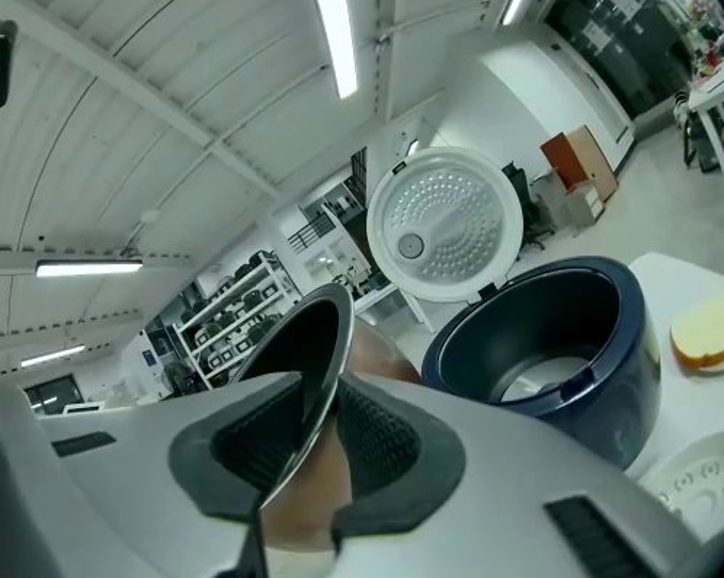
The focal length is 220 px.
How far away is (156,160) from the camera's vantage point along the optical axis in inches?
46.11

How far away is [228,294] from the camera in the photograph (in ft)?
8.898

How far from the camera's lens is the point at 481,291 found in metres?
0.359

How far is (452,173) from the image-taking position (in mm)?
343

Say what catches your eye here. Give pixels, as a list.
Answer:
- cooker [557, 347]
- white steamer tray [718, 477]

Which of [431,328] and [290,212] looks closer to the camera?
[431,328]

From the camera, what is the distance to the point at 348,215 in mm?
5332

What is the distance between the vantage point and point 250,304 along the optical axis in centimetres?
280.0

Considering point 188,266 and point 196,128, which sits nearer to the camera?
point 196,128

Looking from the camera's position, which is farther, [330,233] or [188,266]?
[330,233]

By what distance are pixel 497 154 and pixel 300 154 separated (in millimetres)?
2983

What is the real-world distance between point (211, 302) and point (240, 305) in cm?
45.6

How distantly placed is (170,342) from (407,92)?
25.285 feet

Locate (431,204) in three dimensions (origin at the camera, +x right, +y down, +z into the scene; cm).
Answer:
(12.5, -14.6, 36.7)

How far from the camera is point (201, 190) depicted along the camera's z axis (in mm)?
1919

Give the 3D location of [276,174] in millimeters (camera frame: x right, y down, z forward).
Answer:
(-1166, -1607, 2667)

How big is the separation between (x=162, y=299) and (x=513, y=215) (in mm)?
4975

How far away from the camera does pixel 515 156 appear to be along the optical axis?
2.564 meters
